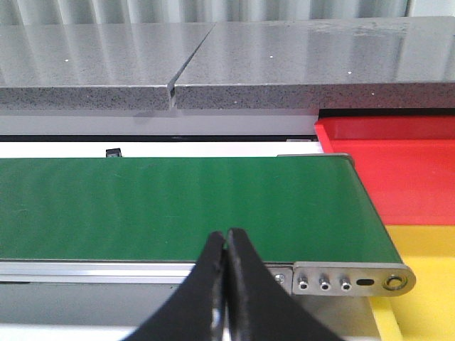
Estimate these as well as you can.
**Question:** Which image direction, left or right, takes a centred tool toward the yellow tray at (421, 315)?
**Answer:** Right

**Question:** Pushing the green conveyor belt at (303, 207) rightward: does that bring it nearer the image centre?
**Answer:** No

